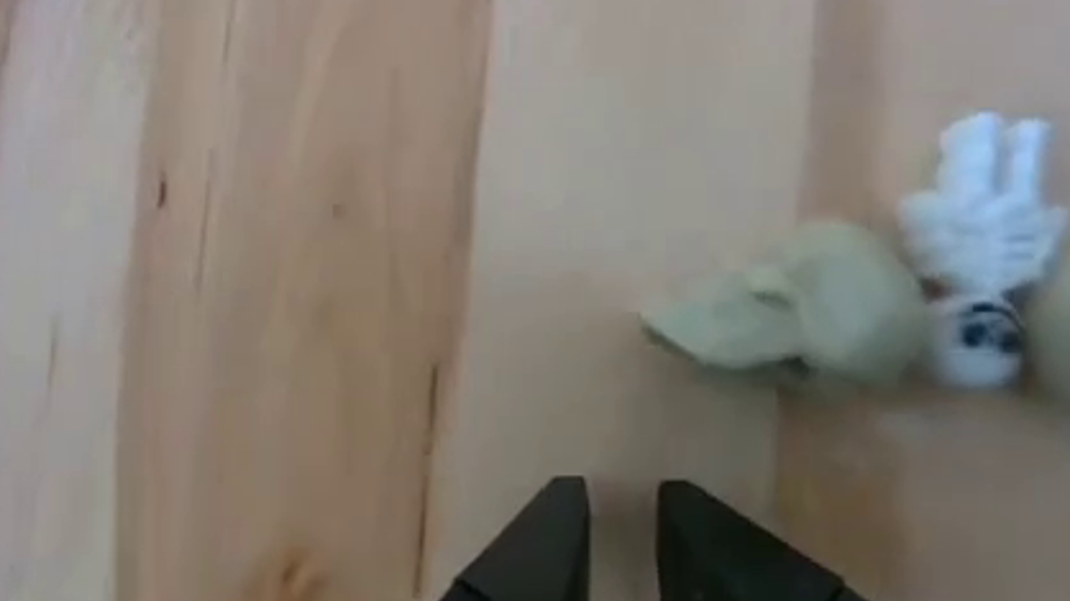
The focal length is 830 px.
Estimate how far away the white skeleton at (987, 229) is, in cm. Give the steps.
Real span ≈ 3.4 cm
Opposite edges: (962, 120), (1020, 370)
Apparent span = √((1020 − 962)² + (370 − 120)²) = 257 px
Depth = focal length × real span ÷ apparent span = 830 × 3.4 ÷ 257 = 11.0 cm
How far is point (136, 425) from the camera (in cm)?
10.7
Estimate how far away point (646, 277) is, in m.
0.111
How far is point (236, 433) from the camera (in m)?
0.108
